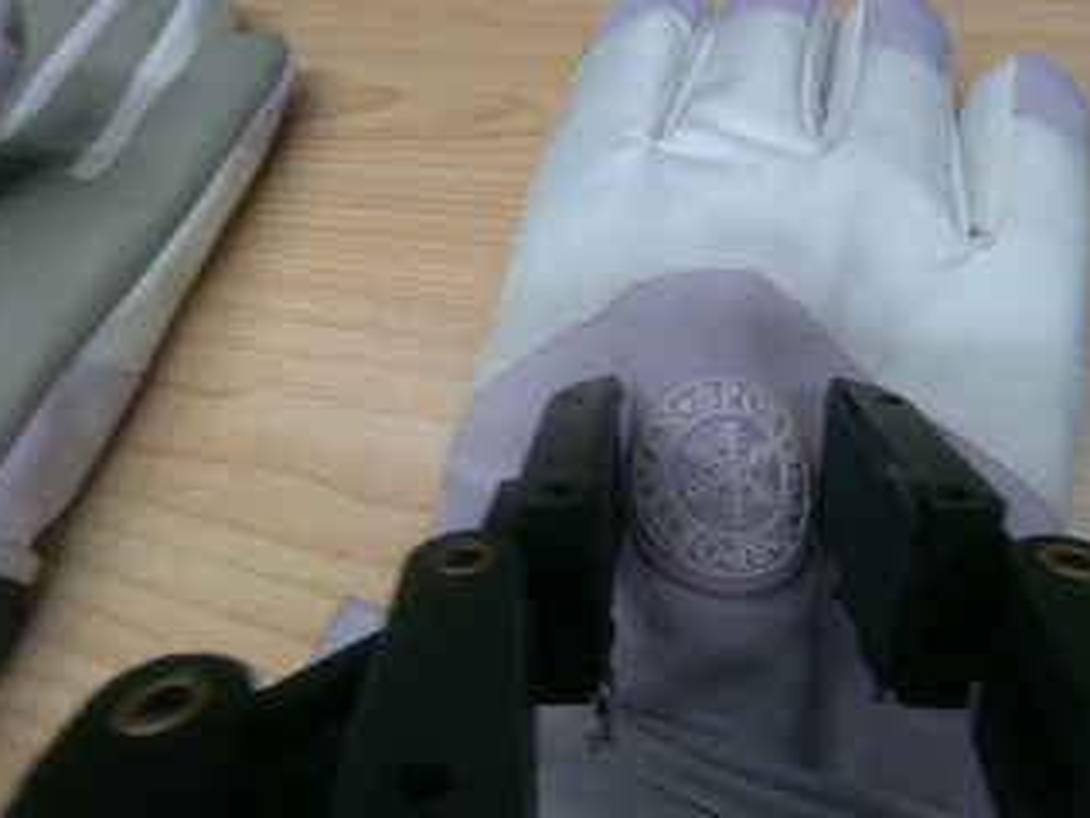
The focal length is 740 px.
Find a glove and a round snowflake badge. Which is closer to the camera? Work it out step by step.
Glove: pixel (80, 213), depth: about 15.8 cm
Round snowflake badge: pixel (717, 472), depth: about 9.6 cm
Compare the depths: 9.6 < 15.8
Answer: round snowflake badge
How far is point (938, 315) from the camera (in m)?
0.109
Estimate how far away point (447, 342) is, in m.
0.164
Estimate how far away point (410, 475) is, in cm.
15.1
